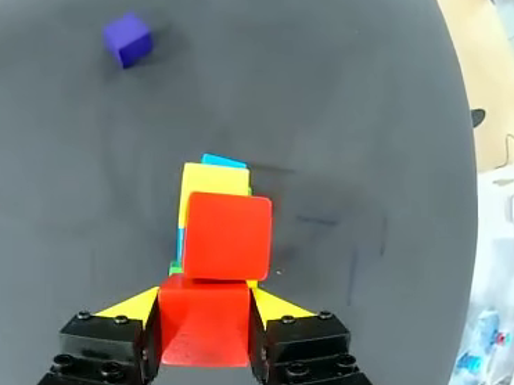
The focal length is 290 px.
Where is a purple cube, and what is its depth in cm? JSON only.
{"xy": [128, 35], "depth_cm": 20.0}
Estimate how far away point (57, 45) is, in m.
0.223
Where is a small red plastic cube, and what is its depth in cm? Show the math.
Pixel: (229, 226)
Edges: (184, 234), (270, 241)
Size in the image = √((270 − 184)² + (241 − 234)²) = 86 px
Actual size ≈ 2.9 cm
Depth = focal length × actual size ÷ size in the image = 290 × 2.9 ÷ 86 = 9.8 cm
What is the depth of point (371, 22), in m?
0.278
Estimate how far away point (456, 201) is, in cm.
25.4
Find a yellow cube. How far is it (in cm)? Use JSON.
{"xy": [201, 177], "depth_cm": 13.2}
